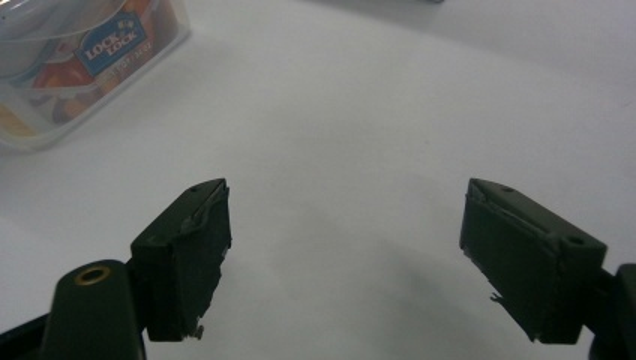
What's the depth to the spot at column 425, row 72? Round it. 18 centimetres.
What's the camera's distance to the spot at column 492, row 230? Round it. 8 centimetres.
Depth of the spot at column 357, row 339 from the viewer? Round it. 11 centimetres.
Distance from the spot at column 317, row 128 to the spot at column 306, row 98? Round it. 2 centimetres.
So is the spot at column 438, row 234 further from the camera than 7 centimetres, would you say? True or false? True.
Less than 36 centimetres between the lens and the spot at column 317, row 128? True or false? True.
